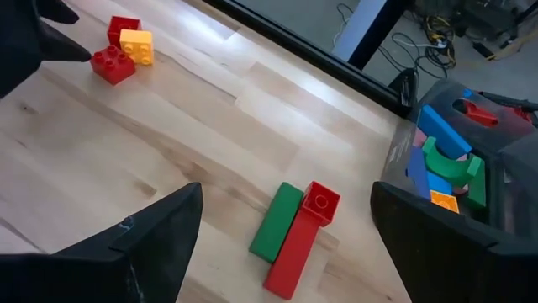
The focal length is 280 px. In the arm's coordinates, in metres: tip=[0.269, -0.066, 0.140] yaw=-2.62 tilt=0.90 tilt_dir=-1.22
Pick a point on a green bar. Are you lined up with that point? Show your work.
Green bar: pixel (270, 236)
Where the gripper would land if lowered vertically: (241, 256)
Offset right in the picture: about 0.023 m
Offset up in the picture: about 0.016 m
Picture right, in the arm's axes = (cos(yaw), sin(yaw)) = (cos(-2.62), sin(-2.62)) = (-0.867, -0.498)
Picture up, in the arm's axes = (-sin(yaw), cos(yaw)) = (0.498, -0.867)
Move = offset right * picture right + offset up * picture up = 0.023 * (-0.867, -0.498) + 0.016 * (0.498, -0.867) = (-0.012, -0.025) m
New position = tip + move = (0.269, -0.066) + (-0.012, -0.025) = (0.257, -0.091) m
Length of the move = sqrt((-0.012)^2 + (-0.025)^2) = 0.028 m
Lined up (within 0.02 m)? 0.028 >= 0.02, so no
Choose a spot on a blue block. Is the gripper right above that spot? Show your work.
Blue block: pixel (450, 143)
Where the gripper would land if lowered vertically: (241, 256)
Offset right in the picture: about 0.246 m
Offset up in the picture: about 0.134 m
Picture right, in the arm's axes = (cos(yaw), sin(yaw)) = (cos(-2.62), sin(-2.62)) = (-0.867, -0.498)
Picture up, in the arm's axes = (-sin(yaw), cos(yaw)) = (0.498, -0.867)
Move = offset right * picture right + offset up * picture up = 0.246 * (-0.867, -0.498) + 0.134 * (0.498, -0.867) = (-0.147, -0.239) m
New position = tip + move = (0.269, -0.066) + (-0.147, -0.239) = (0.122, -0.305) m
Length of the move = sqrt((-0.147)^2 + (-0.239)^2) = 0.281 m
Lined up (within 0.02 m)? 0.281 >= 0.02, so no
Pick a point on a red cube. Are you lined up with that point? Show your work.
Red cube: pixel (320, 198)
Where the gripper would land if lowered vertically: (241, 256)
Offset right in the picture: about 0.073 m
Offset up in the picture: about 0.055 m
Picture right, in the arm's axes = (cos(yaw), sin(yaw)) = (cos(-2.62), sin(-2.62)) = (-0.867, -0.498)
Picture up, in the arm's axes = (-sin(yaw), cos(yaw)) = (0.498, -0.867)
Move = offset right * picture right + offset up * picture up = 0.073 * (-0.867, -0.498) + 0.055 * (0.498, -0.867) = (-0.036, -0.084) m
New position = tip + move = (0.269, -0.066) + (-0.036, -0.084) = (0.233, -0.150) m
Length of the move = sqrt((-0.036)^2 + (-0.084)^2) = 0.091 m
Lined up (within 0.02 m)? 0.091 >= 0.02, so no
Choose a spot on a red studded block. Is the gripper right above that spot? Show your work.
Red studded block: pixel (113, 64)
Where the gripper would land if lowered vertically: (241, 256)
Offset right in the picture: about -0.152 m
Offset up in the picture: about 0.183 m
Picture right, in the arm's axes = (cos(yaw), sin(yaw)) = (cos(-2.62), sin(-2.62)) = (-0.867, -0.498)
Picture up, in the arm's axes = (-sin(yaw), cos(yaw)) = (0.498, -0.867)
Move = offset right * picture right + offset up * picture up = -0.152 * (-0.867, -0.498) + 0.183 * (0.498, -0.867) = (0.223, -0.083) m
New position = tip + move = (0.269, -0.066) + (0.223, -0.083) = (0.492, -0.149) m
Length of the move = sqrt(0.223^2 + (-0.083)^2) = 0.238 m
Lined up (within 0.02 m)? 0.238 >= 0.02, so no
